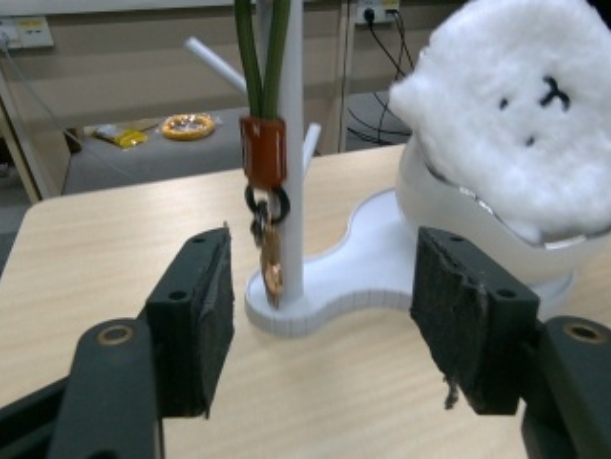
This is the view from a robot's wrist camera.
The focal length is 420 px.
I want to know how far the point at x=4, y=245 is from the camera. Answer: It's roughly 131.9 centimeters from the lens.
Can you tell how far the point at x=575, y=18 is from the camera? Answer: Around 23.7 centimeters.
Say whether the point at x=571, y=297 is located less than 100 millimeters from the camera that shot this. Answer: no
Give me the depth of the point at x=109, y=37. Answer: Estimated at 125.8 centimeters.
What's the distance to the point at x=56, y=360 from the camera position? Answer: Close to 23.9 centimeters.
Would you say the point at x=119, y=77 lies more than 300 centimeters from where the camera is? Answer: no
